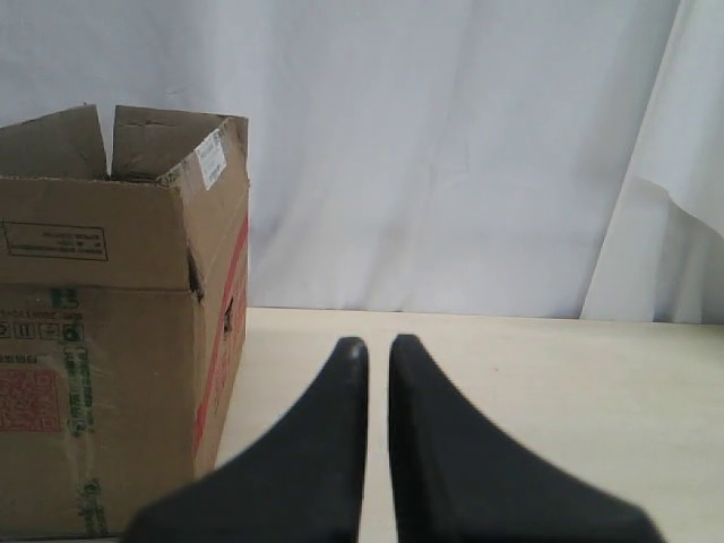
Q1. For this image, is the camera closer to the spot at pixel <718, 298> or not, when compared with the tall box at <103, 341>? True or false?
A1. False

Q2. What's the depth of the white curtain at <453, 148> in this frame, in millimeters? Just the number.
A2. 630

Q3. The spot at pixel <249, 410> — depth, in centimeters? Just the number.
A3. 50.0

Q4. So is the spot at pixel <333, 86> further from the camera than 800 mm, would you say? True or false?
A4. False

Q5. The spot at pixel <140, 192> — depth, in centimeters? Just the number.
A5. 28.9

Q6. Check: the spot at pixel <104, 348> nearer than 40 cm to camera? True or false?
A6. True

